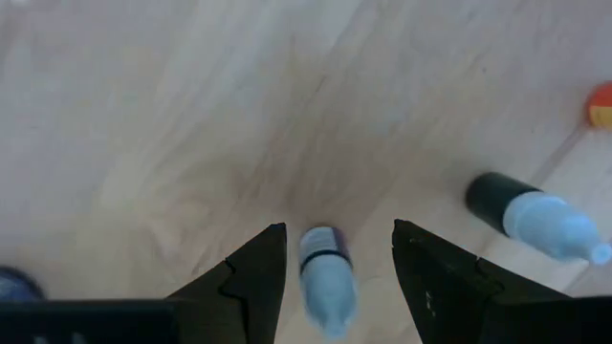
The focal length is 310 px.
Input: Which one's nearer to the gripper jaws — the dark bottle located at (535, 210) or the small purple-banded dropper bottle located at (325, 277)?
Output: the small purple-banded dropper bottle
